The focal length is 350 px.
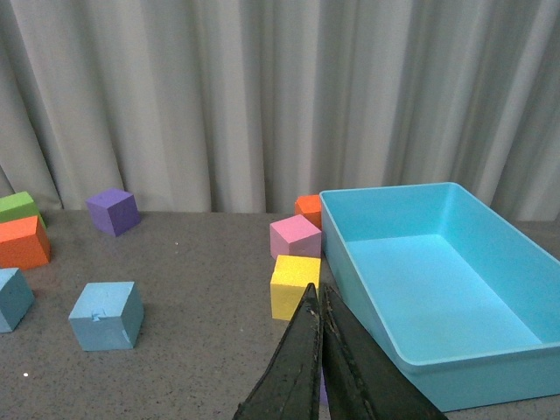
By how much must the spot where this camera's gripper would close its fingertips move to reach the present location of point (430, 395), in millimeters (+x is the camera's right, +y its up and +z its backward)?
(131, -145, -218)

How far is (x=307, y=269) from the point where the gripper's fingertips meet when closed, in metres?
0.351

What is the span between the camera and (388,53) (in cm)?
56.0

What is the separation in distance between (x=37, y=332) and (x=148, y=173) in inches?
13.16

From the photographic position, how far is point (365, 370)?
0.219 feet

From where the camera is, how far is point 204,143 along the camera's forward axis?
0.660m

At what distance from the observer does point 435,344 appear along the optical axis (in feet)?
1.380

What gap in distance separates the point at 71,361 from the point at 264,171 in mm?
447

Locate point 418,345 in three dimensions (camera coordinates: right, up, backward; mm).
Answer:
(167, -159, -419)

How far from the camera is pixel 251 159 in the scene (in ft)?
2.146

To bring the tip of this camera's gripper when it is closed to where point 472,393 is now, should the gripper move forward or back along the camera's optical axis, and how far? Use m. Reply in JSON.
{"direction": "forward", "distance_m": 0.227}

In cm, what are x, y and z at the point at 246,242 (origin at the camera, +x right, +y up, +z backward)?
(-6.0, -5.0, -61.1)

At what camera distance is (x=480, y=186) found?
0.684 meters

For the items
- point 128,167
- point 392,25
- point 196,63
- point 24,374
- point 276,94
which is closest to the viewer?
point 24,374

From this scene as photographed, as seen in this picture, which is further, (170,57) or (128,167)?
(128,167)

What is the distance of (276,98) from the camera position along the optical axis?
64.0 centimetres

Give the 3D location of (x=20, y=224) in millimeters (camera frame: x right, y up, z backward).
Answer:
(-419, -16, -557)

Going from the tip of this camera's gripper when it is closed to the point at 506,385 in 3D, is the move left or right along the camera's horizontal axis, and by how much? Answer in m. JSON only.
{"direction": "right", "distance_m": 0.206}

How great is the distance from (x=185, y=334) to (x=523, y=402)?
0.382 metres

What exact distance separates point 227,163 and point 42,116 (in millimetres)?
346

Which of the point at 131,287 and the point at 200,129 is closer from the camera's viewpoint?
the point at 131,287

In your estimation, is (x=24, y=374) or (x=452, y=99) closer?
(x=24, y=374)

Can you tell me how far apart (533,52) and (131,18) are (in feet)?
2.084

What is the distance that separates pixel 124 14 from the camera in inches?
20.89

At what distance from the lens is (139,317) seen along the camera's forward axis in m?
0.444

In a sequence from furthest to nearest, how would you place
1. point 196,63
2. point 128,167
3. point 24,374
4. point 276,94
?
point 128,167 > point 276,94 > point 196,63 > point 24,374

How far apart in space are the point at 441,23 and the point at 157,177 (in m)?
0.570
